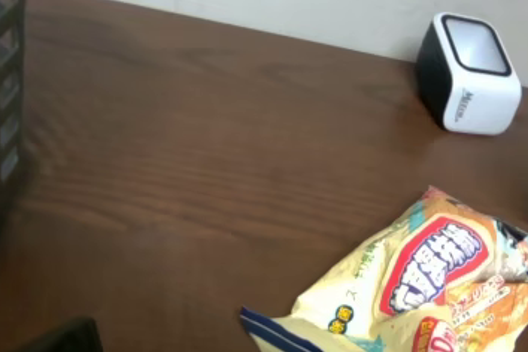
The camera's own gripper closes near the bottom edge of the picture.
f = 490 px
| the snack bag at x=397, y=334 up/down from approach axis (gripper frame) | down 11.5 centimeters |
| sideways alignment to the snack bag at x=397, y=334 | right 3.6 centimeters |
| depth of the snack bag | 25.3 centimeters |
